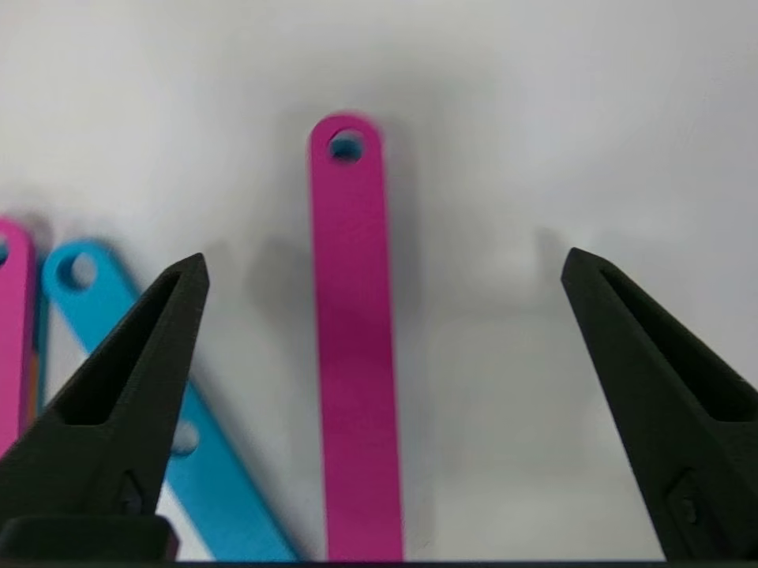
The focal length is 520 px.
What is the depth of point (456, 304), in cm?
14.6
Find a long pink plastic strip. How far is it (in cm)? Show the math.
Position in the image: (347, 182)
Opposite edges: (318, 339), (392, 336)
Apparent size = √((392 - 318)² + (339 - 336)²) = 74 px
Actual size ≈ 1.9 cm
Depth = focal length × actual size / apparent size = 520 × 1.9 / 74 = 13.4 cm
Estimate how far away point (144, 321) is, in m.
0.104
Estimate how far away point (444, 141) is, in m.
0.148
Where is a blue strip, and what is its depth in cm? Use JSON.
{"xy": [228, 511], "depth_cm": 13.1}
